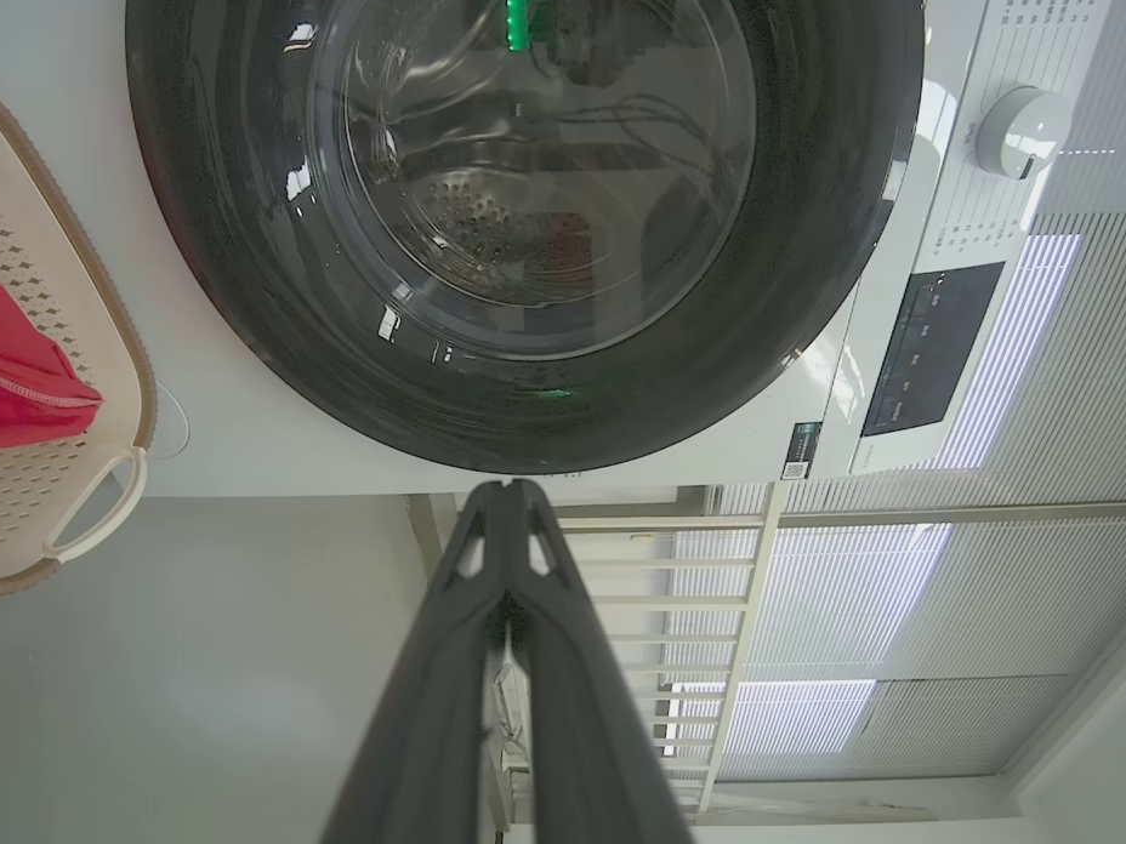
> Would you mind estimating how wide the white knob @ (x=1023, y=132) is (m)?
That'd be about 0.052 meters.
